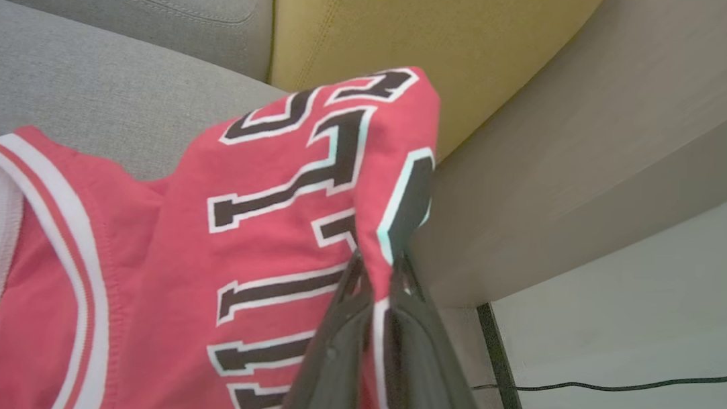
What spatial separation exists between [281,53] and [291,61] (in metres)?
0.033

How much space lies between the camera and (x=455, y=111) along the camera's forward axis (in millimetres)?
458

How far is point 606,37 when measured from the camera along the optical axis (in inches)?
14.91

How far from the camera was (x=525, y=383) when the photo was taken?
886 millimetres

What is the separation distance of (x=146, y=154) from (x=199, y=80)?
0.113 m

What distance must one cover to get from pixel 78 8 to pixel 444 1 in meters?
0.370

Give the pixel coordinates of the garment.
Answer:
[149, 280]

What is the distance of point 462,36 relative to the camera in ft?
1.225

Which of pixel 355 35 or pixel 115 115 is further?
pixel 355 35

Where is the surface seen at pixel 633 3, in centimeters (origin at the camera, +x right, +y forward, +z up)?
(30.3, 36.0, 22.6)

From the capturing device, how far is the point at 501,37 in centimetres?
37.7

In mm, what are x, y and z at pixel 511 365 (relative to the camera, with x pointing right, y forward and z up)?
(445, 942, -483)

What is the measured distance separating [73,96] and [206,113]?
0.087m

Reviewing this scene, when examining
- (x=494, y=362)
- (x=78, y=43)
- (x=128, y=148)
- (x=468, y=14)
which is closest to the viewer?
(x=128, y=148)

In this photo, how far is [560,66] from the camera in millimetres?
416

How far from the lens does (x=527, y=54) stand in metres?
0.396

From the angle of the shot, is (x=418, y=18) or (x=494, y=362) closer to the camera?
(x=418, y=18)

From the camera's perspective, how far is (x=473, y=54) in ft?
1.285
